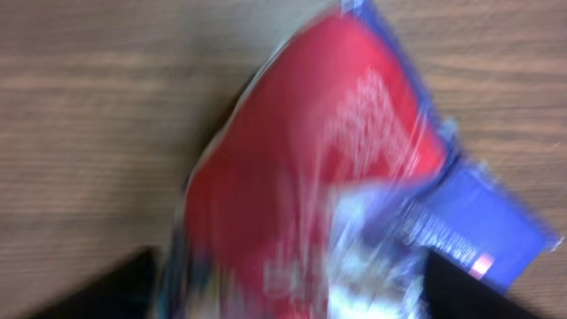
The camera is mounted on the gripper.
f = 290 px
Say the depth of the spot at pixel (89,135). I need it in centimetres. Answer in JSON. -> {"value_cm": 13.3}
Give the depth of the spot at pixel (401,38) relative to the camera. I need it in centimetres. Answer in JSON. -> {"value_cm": 13.6}
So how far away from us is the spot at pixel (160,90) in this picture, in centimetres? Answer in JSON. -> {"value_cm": 13.2}
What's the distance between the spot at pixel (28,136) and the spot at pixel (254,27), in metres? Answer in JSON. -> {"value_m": 0.115}
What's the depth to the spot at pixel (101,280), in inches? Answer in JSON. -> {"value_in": 2.7}
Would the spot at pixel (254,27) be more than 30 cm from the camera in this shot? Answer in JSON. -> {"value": false}
